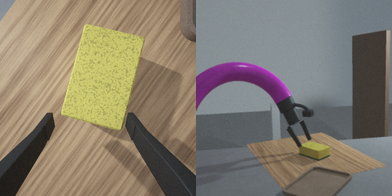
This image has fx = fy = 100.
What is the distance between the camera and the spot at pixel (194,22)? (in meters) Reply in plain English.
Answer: It's about 0.16 m away.
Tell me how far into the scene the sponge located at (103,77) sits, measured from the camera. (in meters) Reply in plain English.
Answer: Roughly 0.12 m from the viewpoint.
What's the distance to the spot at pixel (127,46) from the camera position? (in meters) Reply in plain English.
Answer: The spot at pixel (127,46) sits about 0.12 m away.
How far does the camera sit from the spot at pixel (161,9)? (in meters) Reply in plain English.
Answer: Maybe 0.16 m.
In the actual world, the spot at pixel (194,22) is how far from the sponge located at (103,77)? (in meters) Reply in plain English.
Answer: ~0.17 m
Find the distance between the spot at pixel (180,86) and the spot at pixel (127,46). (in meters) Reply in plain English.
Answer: Approximately 0.11 m.
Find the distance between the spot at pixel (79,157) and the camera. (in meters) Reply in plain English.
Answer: It's roughly 0.15 m from the lens.
